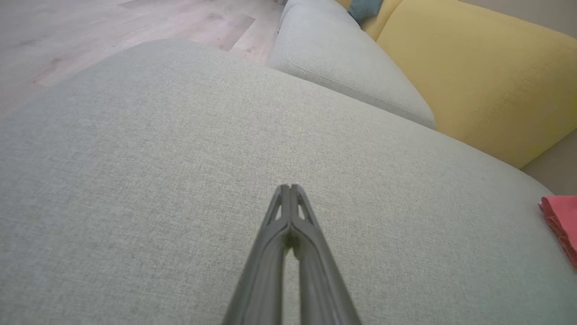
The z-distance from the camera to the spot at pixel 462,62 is 28.4 in.
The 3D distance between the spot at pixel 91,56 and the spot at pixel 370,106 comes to 43.2 in.
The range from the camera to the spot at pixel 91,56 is 33.5 in.
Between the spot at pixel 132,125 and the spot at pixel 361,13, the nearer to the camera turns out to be the spot at pixel 132,125.
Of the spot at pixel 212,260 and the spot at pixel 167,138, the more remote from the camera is the spot at pixel 167,138.
